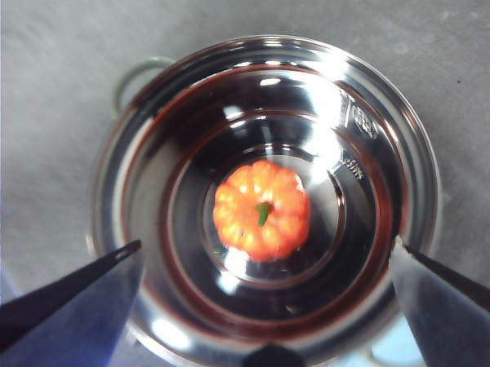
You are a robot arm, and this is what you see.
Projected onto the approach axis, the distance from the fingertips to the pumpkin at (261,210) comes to 126 mm.
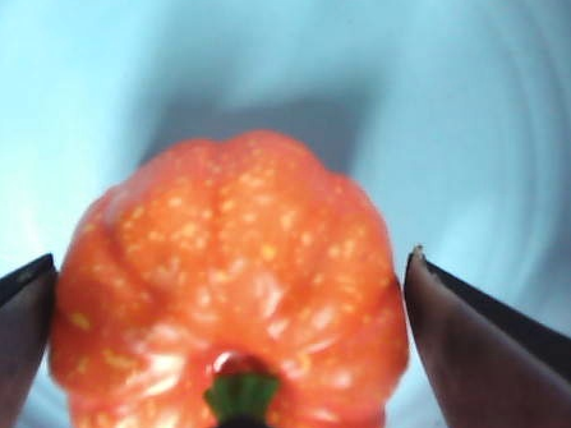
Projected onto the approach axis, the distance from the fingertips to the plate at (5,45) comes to 39 mm.
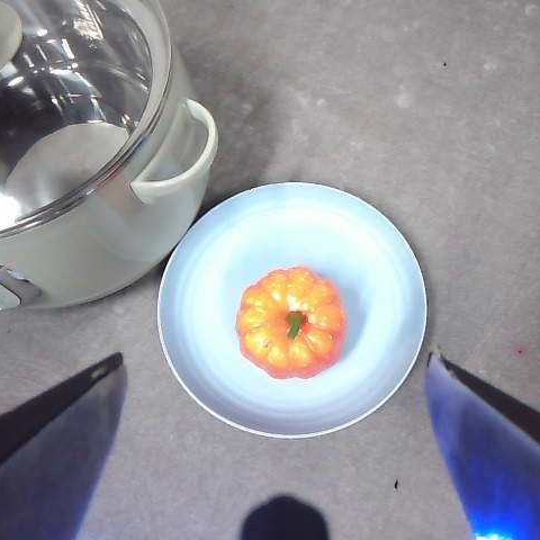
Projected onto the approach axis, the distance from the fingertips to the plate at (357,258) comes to 267 mm.
